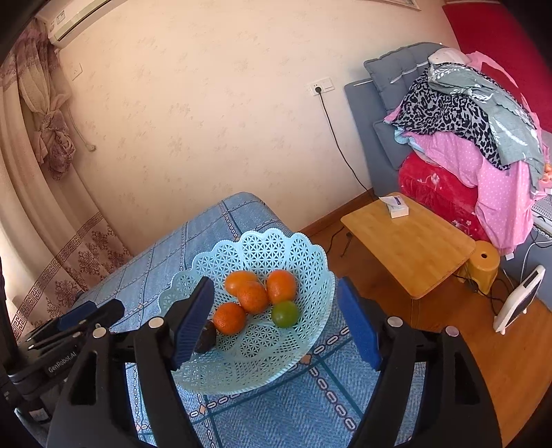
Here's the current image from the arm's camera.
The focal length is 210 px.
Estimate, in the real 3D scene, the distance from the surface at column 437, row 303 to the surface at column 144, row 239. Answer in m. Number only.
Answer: 1.601
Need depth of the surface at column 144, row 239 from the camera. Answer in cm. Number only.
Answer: 113.7
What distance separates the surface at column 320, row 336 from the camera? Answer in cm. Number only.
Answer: 18.5
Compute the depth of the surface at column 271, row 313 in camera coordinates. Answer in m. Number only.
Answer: 0.209
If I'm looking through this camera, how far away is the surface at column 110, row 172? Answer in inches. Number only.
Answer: 36.2
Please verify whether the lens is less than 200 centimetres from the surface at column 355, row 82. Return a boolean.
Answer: true
